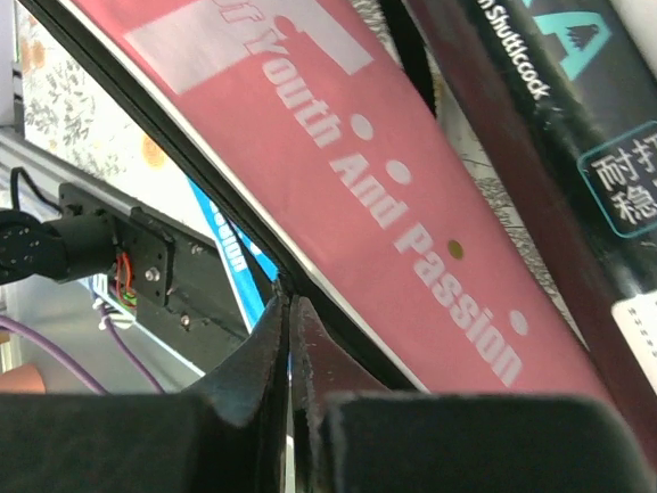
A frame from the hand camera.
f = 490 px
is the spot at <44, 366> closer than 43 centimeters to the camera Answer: no
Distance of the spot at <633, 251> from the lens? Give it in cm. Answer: 17.2 centimeters
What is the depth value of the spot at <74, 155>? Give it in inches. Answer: 20.6 inches
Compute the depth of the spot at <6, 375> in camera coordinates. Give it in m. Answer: 0.698 meters
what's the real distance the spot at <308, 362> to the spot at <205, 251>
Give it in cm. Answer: 34.6 centimeters
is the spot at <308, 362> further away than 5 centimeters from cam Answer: yes
